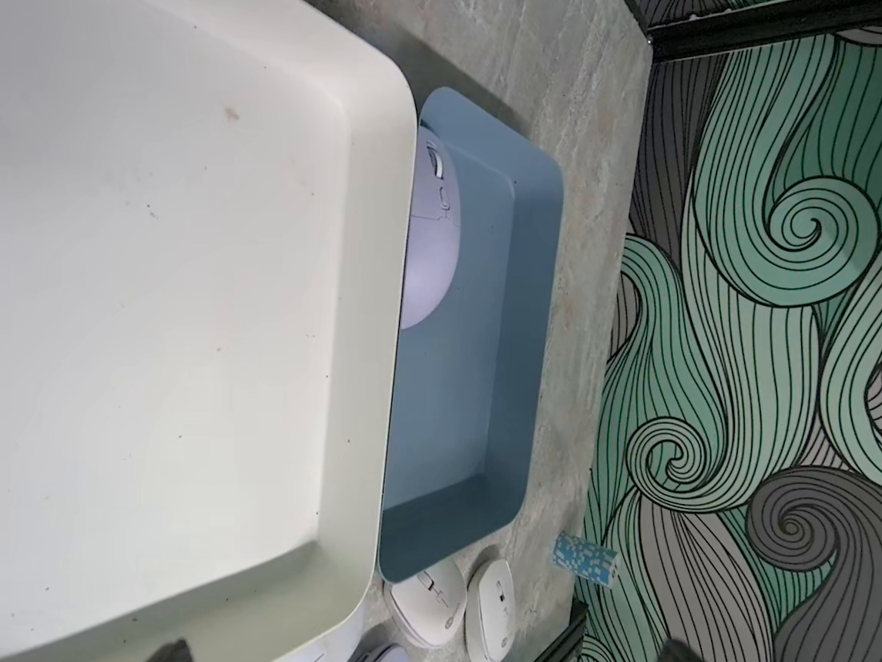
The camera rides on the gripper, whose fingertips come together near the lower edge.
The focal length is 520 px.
**Question:** What's the approach-axis offset to the blue tray at x=500, y=374 from the fingertips (cm)?
**Answer:** 33.1 cm.

**Question:** Tell me if the blue tray at x=500, y=374 is further right than the fingers.
**Answer:** Yep.

